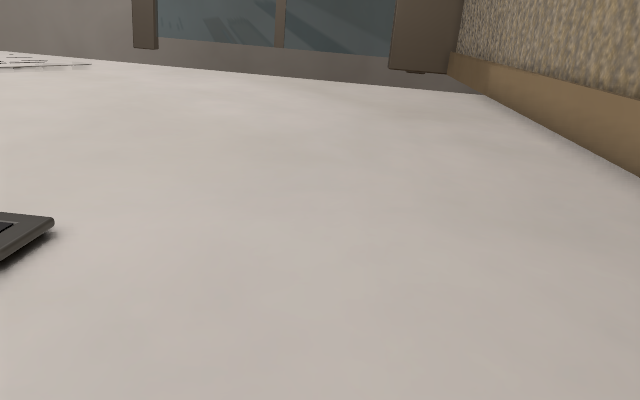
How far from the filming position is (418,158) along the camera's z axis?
425mm

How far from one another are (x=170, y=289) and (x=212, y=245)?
0.139 ft

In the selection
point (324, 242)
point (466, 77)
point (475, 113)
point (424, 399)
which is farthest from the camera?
point (466, 77)

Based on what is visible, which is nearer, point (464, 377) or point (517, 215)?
point (464, 377)

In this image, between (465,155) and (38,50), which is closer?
(465,155)

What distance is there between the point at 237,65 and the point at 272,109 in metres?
1.602

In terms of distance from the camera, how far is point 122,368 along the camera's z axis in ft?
0.485

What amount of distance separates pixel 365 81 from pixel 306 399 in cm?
203.3

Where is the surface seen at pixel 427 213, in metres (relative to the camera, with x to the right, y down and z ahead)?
(0.064, 0.008, 0.297)

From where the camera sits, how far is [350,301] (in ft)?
0.638

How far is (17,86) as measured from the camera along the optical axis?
60.3 cm

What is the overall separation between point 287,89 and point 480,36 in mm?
520

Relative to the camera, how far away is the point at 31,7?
82.28 inches

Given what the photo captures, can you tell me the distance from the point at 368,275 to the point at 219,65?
2036 mm

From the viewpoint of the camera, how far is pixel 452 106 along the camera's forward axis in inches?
29.78

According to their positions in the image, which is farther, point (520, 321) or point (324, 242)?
point (324, 242)

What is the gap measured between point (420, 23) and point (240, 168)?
1110 millimetres

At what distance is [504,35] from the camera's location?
0.900 m

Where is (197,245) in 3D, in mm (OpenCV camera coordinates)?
(-56, 21, 230)

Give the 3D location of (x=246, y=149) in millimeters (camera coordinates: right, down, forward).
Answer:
(-59, -41, 406)

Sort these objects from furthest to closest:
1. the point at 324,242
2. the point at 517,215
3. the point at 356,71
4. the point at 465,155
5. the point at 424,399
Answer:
the point at 356,71 > the point at 465,155 > the point at 517,215 > the point at 324,242 > the point at 424,399

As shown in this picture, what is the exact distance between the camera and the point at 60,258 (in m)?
0.208

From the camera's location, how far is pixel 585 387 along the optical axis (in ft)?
0.515
